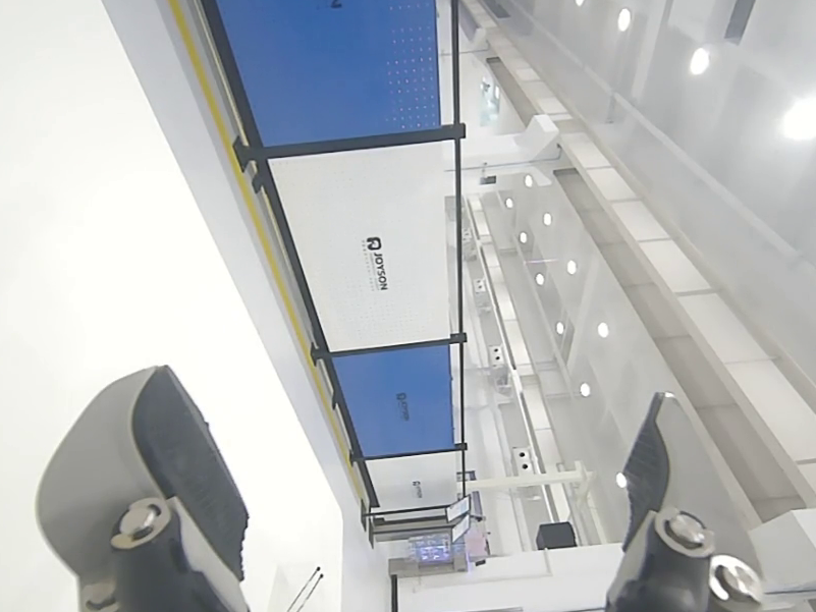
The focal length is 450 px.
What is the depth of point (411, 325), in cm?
285.5
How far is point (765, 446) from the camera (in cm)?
421.9
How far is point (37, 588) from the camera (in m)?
0.235
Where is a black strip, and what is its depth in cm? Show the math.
Position in the image: (442, 133)
Opposite edges: (247, 156), (466, 130)
Span in the image = sqrt((466 - 247)^2 + (156 - 130)^2) = 221 px
Actual span: about 105.9 cm
Distance = focal length * actual span / span in the image = 450 * 105.9 / 221 = 215.6 cm
